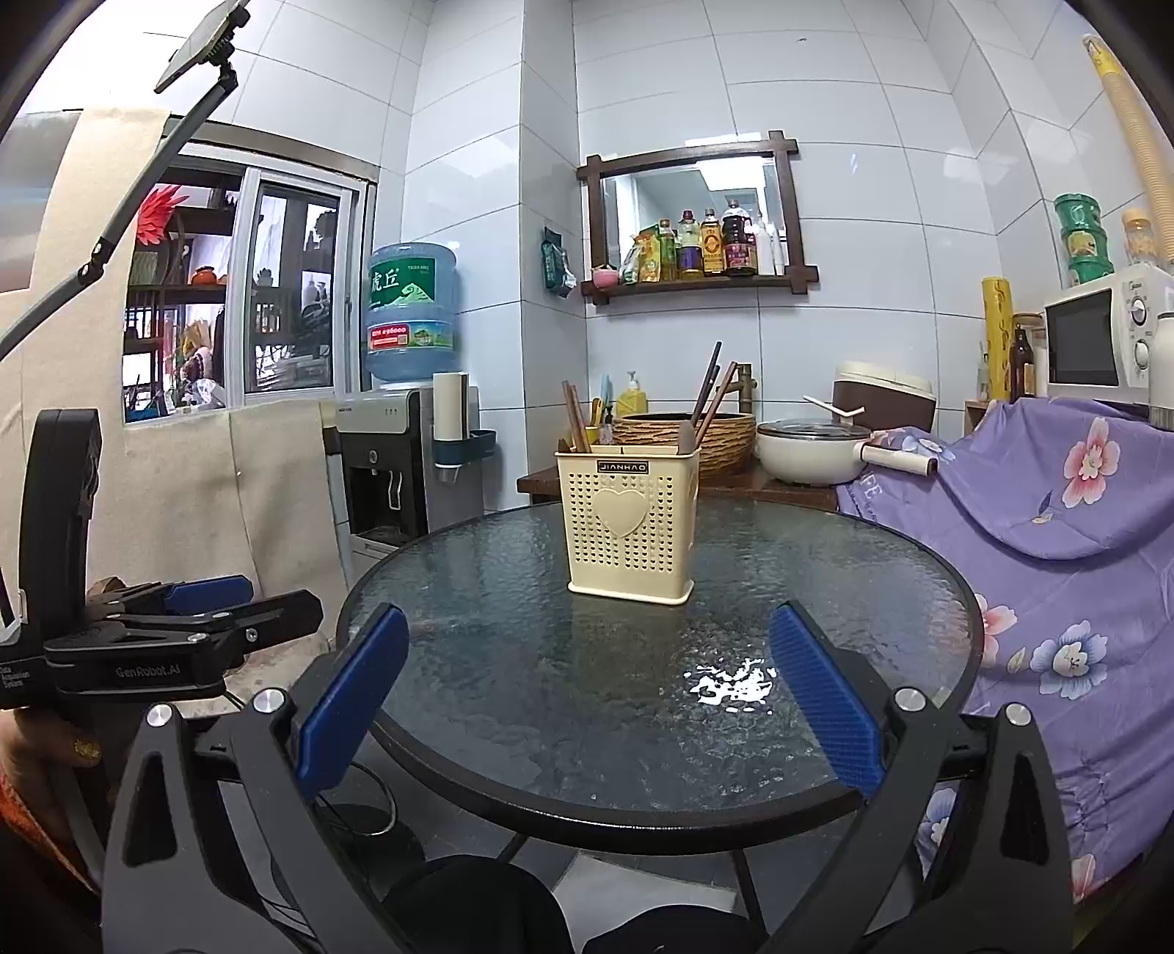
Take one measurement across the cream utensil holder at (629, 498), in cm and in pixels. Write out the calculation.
True size ≈ 13.6 cm
Edges: (564, 519), (694, 526)
Apparent size = √((694 - 564)² + (526 - 519)²) = 130 px
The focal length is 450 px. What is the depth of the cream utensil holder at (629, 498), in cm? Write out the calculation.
Depth = focal length × true size / apparent size = 450 × 13.6 / 130 = 47.1 cm
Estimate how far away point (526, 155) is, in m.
1.12
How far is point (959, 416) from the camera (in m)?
1.05
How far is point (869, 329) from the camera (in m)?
1.14
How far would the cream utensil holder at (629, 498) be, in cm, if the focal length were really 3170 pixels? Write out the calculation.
Depth = focal length × true size / apparent size = 3170 × 13.6 / 130 = 331.6 cm
